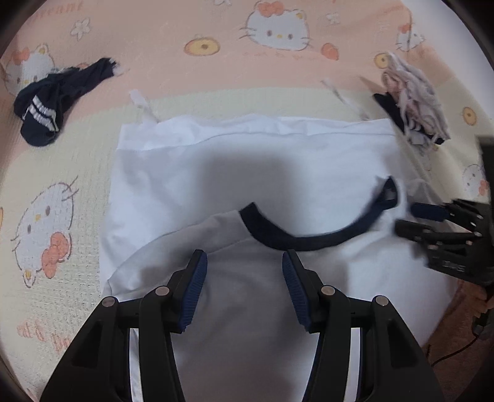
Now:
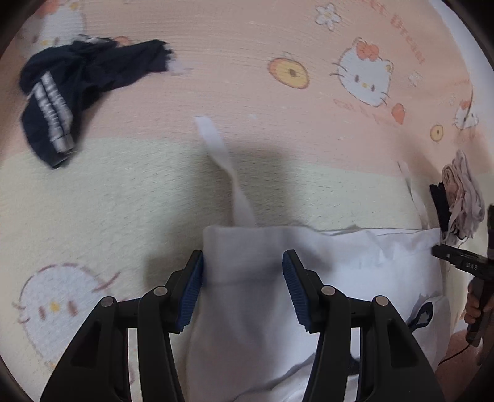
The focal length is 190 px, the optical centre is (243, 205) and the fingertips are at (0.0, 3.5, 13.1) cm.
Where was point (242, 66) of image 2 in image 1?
[165, 55]
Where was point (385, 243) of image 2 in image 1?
[313, 128]
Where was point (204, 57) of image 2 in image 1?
[137, 59]
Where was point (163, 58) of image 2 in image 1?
[110, 68]
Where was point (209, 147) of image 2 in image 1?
[136, 103]
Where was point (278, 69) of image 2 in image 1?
[192, 48]
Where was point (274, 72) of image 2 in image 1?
[189, 51]
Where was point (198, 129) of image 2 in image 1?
[130, 96]
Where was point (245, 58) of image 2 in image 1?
[167, 49]
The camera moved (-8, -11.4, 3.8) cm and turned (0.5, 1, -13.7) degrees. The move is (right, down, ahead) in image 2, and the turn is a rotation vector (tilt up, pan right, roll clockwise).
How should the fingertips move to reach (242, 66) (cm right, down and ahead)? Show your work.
In image 1: (165, 55)
Lens distortion: too large to triangulate
Estimated depth: about 21.8 cm
Right of the camera: about -0.1 cm
Down from the camera: about -19.9 cm
Offset = (right, down, depth) - fingertips = (-0.1, -19.9, 21.8) - (0.0, 3.5, 13.1) = (-0.1, -23.4, 8.7) cm
Between the fingers? no
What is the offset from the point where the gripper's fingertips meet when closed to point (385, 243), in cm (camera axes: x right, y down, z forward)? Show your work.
In image 1: (313, 128)
Lens distortion: too large to triangulate
Estimated depth: about 16.6 cm
Right of the camera: about 15.9 cm
Down from the camera: about 4.2 cm
Offset = (right, down, depth) - fingertips = (15.9, 4.2, 16.6) - (0.0, 3.5, 13.1) = (15.9, 0.7, 3.5) cm
Between the fingers? no
